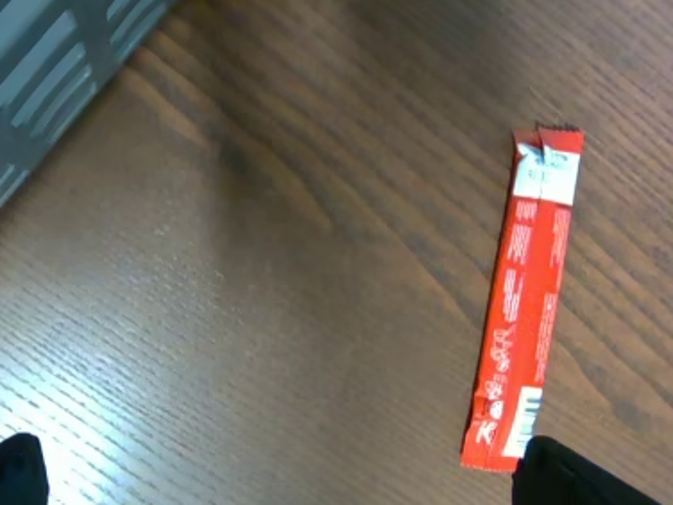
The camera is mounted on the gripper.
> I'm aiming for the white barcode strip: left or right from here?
Right.
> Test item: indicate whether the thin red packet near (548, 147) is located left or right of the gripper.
Right.
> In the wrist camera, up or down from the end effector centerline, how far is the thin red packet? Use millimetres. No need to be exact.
4 millimeters up.
